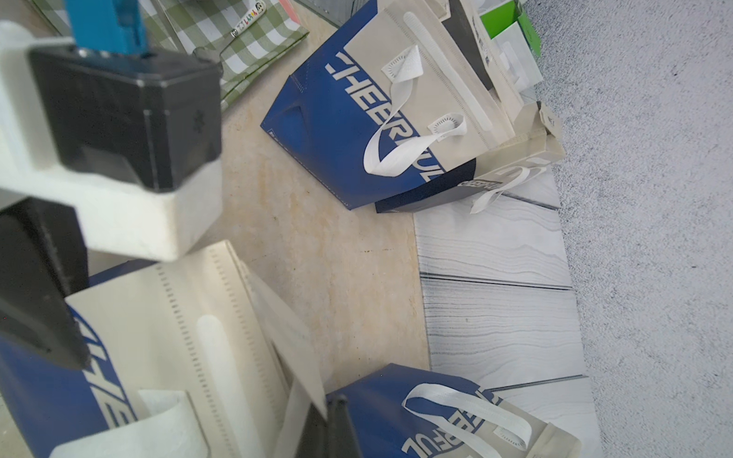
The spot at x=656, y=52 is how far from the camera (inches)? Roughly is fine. 18 inches
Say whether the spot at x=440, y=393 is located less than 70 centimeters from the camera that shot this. yep
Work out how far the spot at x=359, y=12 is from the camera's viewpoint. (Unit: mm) 302 millimeters
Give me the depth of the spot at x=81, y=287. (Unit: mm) 117 millimeters
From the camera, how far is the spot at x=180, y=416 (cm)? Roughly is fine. 11 centimeters
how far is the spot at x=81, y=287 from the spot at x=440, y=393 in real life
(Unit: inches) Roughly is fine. 15 inches
